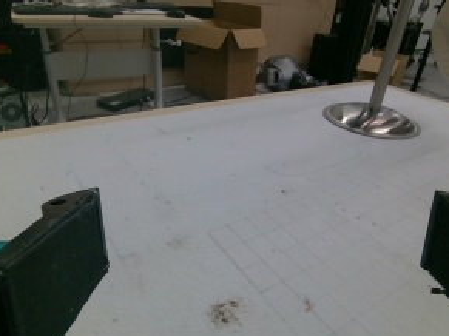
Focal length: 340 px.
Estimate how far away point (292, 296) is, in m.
0.223
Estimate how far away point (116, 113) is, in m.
2.159
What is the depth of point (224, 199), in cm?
31.6
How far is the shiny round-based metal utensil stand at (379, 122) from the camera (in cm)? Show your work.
Actual size ≈ 14.3 cm
Edges: (324, 112), (418, 129)
Size in pixels = √((418 - 324)² + (129 - 112)²) = 96 px
Distance = focal length · actual size / size in pixels = 340 · 14.3 / 96 = 50.6 cm
